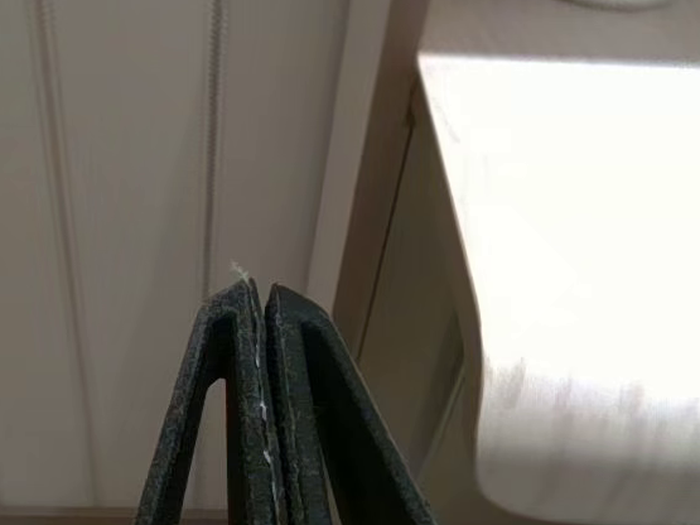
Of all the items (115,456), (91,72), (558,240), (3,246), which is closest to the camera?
(558,240)

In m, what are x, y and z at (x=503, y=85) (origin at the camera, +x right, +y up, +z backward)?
(0.066, 0.078, -0.397)

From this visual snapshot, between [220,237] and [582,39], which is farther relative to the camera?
[220,237]

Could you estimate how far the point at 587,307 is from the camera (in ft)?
0.96

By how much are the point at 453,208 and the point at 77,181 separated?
34.7 cm

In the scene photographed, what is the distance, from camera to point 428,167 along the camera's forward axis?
0.38m

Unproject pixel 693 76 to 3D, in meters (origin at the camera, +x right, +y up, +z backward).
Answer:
(0.152, 0.083, -0.421)

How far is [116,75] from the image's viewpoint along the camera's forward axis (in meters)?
0.51

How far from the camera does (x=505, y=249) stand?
1.016ft

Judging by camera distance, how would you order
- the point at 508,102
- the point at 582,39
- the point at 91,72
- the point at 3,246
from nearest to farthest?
the point at 508,102, the point at 582,39, the point at 91,72, the point at 3,246

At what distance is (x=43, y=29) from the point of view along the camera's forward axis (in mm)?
484

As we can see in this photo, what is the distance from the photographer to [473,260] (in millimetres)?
303

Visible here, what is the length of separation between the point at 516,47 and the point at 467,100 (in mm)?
60

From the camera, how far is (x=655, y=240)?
324 mm

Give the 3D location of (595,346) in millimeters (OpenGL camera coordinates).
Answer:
(77, -28, -281)

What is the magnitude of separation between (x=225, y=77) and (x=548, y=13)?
199mm

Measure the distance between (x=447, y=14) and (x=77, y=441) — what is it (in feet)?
2.14

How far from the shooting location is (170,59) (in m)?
0.52

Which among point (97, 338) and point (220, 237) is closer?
point (220, 237)

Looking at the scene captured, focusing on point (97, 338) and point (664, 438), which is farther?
point (97, 338)

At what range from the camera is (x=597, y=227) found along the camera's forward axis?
1.066 feet

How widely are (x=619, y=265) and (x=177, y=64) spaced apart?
1.041 feet

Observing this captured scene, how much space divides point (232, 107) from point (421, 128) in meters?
0.21
